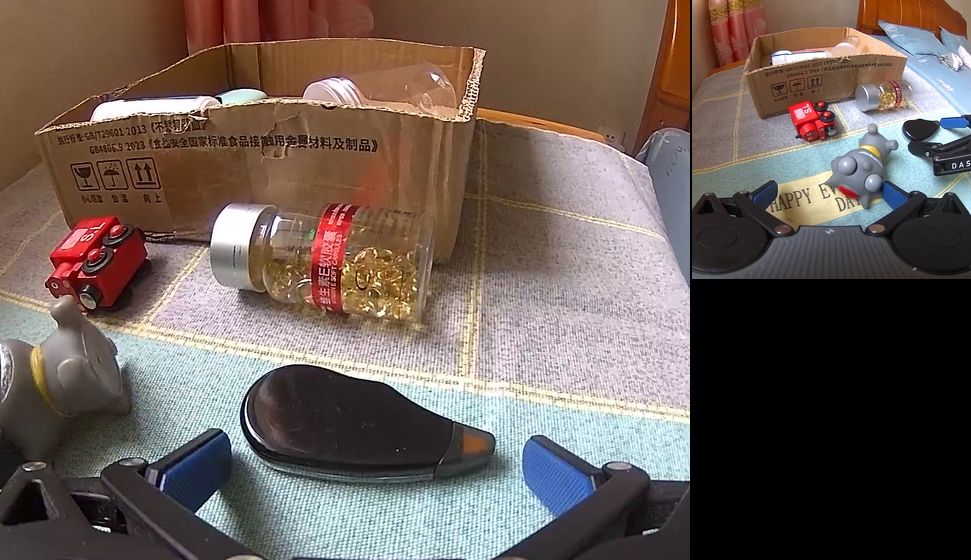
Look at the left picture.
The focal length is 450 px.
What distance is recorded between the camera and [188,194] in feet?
0.744

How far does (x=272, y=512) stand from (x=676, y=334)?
207 mm

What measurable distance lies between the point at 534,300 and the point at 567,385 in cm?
5.1

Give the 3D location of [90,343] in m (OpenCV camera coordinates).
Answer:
(-0.097, 0.021, 0.150)

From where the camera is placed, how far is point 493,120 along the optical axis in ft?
1.339

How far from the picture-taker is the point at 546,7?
0.944 m

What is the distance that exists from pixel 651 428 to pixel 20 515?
0.208 m

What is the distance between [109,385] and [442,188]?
0.157m

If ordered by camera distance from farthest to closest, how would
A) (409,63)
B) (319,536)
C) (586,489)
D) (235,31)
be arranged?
1. (235,31)
2. (409,63)
3. (319,536)
4. (586,489)

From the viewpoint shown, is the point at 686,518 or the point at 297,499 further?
the point at 297,499

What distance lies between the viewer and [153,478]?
89 millimetres

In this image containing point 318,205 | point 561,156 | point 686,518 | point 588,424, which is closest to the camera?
point 686,518

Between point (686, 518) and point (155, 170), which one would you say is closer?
point (686, 518)

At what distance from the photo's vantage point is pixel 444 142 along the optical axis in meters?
0.177

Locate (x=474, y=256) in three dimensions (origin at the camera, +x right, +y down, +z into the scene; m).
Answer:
(0.069, -0.013, 0.234)

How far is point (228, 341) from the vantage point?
192mm

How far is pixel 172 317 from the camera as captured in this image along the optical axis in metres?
0.206

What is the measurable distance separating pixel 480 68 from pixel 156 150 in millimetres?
207

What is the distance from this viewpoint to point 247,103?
0.188 meters

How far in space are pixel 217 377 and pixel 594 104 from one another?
4.172ft

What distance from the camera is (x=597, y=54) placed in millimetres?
966

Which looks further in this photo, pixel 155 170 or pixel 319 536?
pixel 155 170

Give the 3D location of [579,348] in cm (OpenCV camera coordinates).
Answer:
(10.5, 2.9, 18.2)
